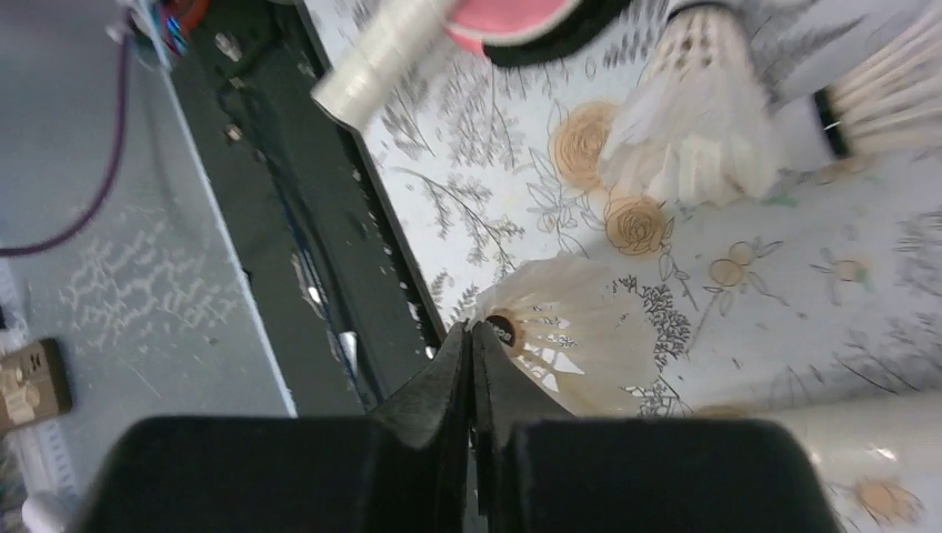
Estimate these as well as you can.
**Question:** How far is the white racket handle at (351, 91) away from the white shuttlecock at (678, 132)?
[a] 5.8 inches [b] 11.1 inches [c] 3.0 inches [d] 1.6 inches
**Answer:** a

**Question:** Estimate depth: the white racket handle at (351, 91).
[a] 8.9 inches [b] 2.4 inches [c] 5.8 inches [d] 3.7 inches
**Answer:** a

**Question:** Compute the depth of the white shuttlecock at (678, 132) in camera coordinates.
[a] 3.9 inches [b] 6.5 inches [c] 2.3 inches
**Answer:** b

